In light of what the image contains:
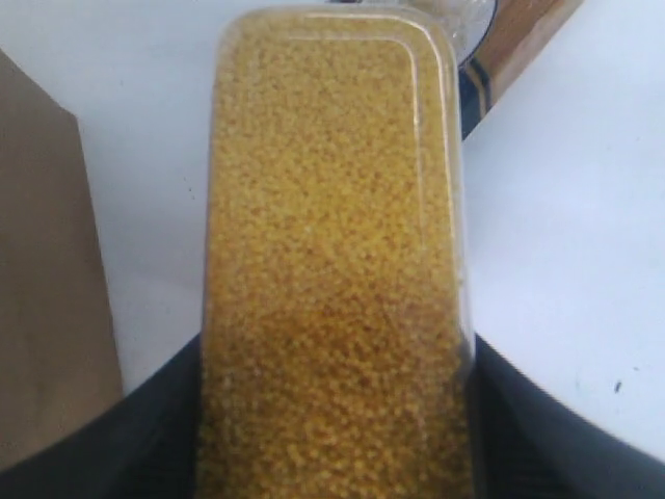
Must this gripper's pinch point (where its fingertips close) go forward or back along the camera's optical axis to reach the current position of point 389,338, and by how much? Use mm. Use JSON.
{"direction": "back", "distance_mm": 27}

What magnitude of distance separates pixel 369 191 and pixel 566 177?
158 millimetres

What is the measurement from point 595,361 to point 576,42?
0.144m

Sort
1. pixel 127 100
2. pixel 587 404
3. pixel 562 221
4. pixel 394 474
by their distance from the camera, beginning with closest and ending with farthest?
pixel 394 474, pixel 587 404, pixel 562 221, pixel 127 100

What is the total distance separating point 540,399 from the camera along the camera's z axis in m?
0.086

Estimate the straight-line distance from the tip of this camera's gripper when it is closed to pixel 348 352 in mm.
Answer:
29

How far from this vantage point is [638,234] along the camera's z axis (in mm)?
215

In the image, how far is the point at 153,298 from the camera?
22.4 cm

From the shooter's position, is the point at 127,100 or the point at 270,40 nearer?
the point at 270,40

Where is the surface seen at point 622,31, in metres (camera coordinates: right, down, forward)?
(0.136, -0.090, 0.240)

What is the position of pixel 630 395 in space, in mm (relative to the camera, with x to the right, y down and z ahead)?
(115, 65, 199)

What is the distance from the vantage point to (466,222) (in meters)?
0.222

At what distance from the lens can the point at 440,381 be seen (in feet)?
0.301

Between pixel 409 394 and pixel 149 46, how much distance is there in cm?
23.2

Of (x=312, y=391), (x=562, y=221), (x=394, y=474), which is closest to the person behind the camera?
(x=394, y=474)

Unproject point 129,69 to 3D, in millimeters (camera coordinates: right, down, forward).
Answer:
(-100, -78, 257)

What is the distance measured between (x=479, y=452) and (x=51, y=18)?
287 millimetres

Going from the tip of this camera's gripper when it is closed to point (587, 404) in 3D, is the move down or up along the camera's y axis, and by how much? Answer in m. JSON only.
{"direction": "down", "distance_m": 0.037}

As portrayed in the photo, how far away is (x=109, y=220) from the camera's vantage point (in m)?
0.237

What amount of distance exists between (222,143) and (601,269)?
17.7 cm

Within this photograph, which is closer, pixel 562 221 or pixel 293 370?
pixel 293 370

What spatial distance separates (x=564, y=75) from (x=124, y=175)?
209 millimetres

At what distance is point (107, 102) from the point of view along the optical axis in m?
0.253

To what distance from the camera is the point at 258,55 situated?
0.345 feet

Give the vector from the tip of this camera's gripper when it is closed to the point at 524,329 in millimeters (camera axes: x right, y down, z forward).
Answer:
(77, 10, 89)

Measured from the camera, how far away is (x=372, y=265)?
9.6 centimetres

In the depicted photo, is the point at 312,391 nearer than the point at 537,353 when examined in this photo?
Yes
